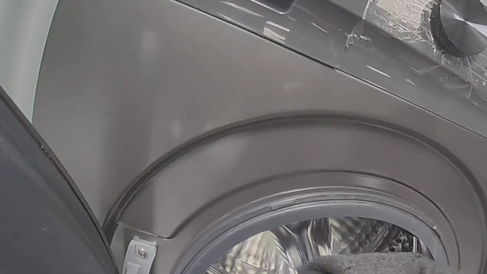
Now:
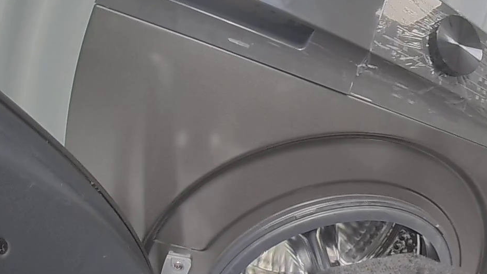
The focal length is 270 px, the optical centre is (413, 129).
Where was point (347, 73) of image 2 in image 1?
[336, 43]
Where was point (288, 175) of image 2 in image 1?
[267, 158]
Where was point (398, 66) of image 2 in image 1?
[395, 39]
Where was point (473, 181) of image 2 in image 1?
[477, 178]
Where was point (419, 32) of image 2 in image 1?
[419, 3]
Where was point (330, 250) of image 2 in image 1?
[323, 250]
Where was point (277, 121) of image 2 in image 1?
[257, 94]
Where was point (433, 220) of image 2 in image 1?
[430, 221]
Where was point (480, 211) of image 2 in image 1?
[483, 212]
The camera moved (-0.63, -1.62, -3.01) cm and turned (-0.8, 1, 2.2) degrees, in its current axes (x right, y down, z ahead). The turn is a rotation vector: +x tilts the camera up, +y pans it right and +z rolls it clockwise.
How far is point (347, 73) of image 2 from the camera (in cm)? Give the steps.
In image 1: (336, 43)
Lens distortion: small
Corrected for the turn = (336, 43) rotated by (0.8, -1, -2.2) degrees = (327, 42)
Parallax in y = 42 - 73 = -31 px
Pixels from centre = 42 - 129 = -87 px
Depth = (focal length * move down - pixels from centre * move ahead) / parallax = (270 * (-1.62) - (-87) * (-3.01)) / (-31) = (-437.4 - 261.87) / (-31) = -699.27 / (-31) = 22.6 cm
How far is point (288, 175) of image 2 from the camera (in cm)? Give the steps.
In image 1: (267, 158)
Lens distortion: too large to triangulate
Depth ~ 22.2 cm
